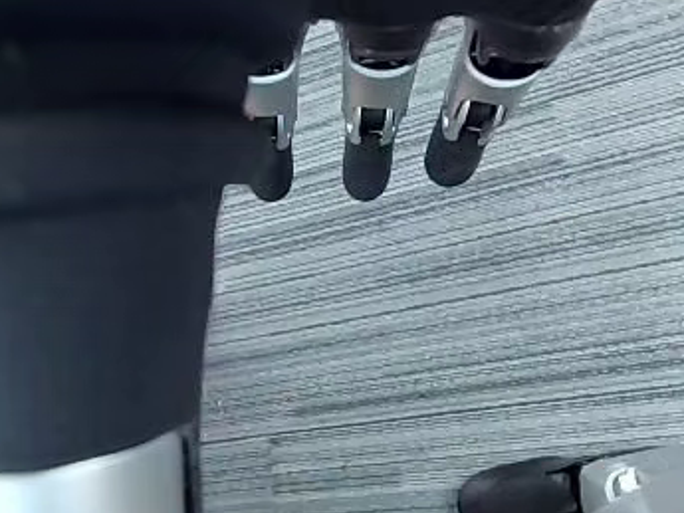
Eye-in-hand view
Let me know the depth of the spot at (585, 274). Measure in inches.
24.7 in
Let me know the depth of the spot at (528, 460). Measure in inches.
21.9 in
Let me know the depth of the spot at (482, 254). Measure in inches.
26.2 in
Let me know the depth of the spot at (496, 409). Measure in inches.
23.7 in
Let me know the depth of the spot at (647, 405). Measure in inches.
22.4 in
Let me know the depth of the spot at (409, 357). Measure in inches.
25.4 in
